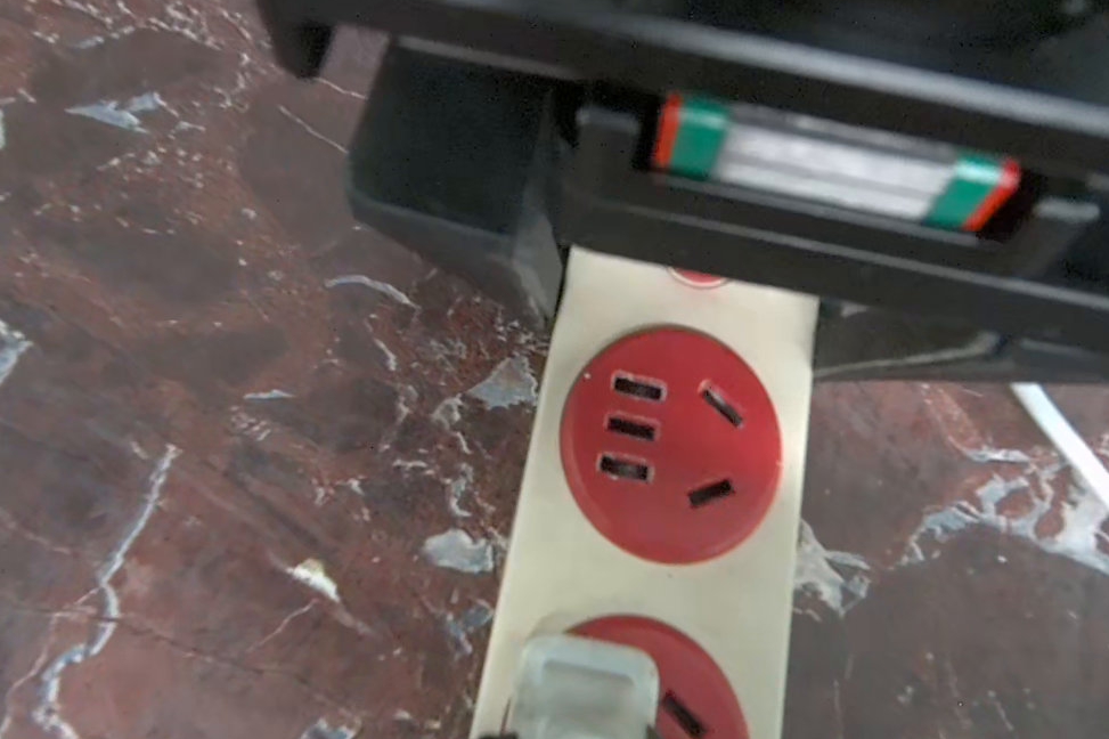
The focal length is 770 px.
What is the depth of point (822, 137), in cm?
6.3
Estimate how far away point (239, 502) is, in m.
0.139
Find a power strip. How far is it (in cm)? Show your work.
Location: (573, 581)
Endpoints: (517, 510), (794, 565)
Span in the image = √((794 − 517)² + (565 − 510)²) = 282 px
Actual span ≈ 4.3 cm
Depth = focal length × actual span / span in the image = 770 × 4.3 / 282 = 11.7 cm
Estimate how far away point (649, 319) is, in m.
0.131
